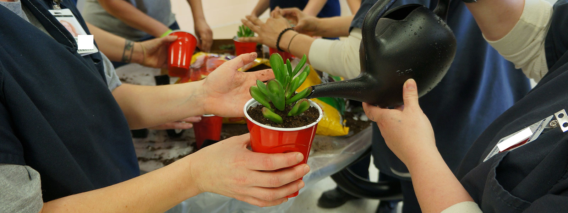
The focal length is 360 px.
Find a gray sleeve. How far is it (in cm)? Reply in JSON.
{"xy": [110, 74], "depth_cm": 72.0}
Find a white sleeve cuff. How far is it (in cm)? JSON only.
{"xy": [337, 55], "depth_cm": 79.1}
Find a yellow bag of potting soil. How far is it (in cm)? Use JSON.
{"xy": [327, 107], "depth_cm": 81.7}
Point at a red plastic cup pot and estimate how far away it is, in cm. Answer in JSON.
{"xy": [282, 136], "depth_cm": 47.2}
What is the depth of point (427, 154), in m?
0.53
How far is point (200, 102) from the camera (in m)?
0.70
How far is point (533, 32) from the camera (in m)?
0.63
